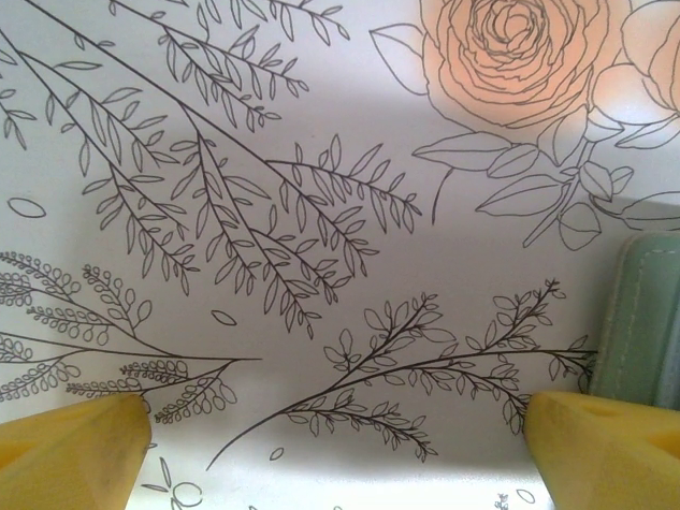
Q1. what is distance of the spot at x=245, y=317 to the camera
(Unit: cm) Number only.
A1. 9.1

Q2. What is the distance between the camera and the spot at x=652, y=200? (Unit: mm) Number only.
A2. 85

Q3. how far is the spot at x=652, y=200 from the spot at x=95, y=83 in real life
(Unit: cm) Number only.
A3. 11.7

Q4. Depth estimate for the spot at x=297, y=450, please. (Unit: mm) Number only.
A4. 95

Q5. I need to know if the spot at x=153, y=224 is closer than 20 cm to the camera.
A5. yes

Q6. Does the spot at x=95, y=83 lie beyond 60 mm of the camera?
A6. yes

